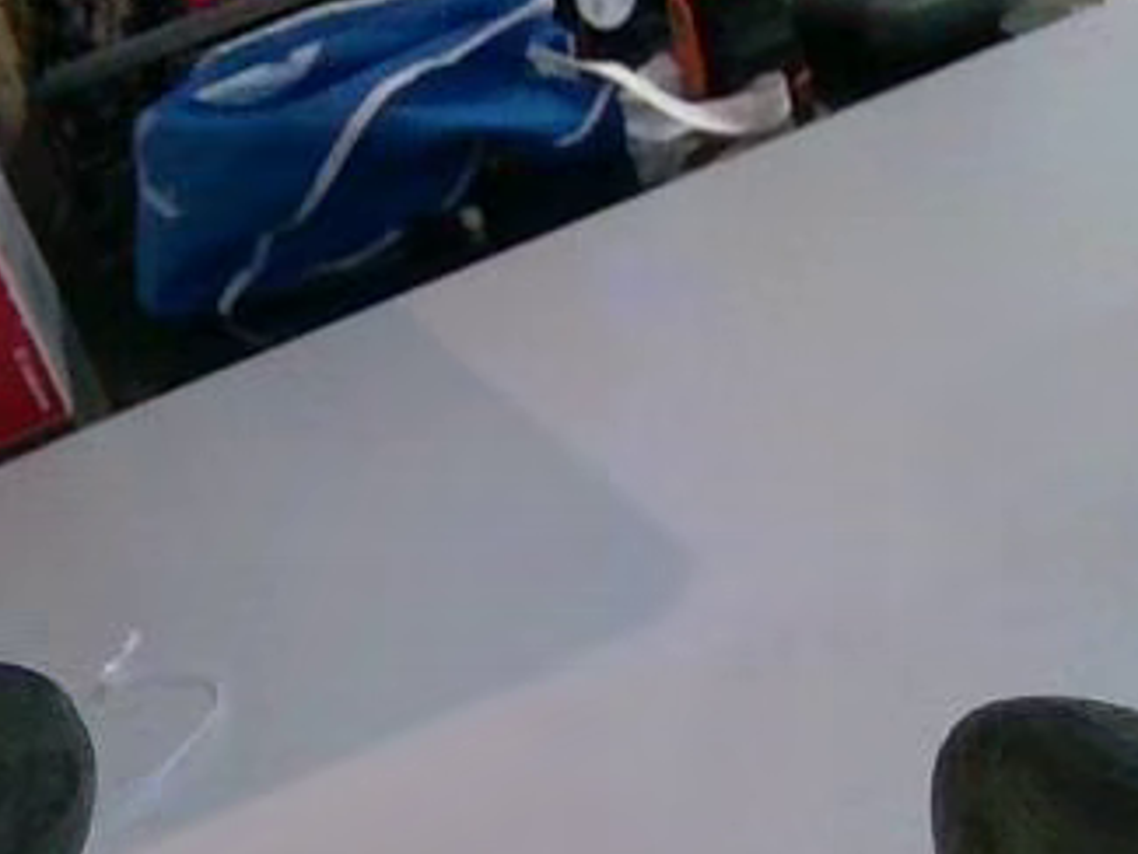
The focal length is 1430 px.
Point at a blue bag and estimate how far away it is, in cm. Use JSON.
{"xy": [334, 127], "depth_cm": 77.8}
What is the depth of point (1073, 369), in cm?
42.8
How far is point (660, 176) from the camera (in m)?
0.85
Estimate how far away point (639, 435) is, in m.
0.49
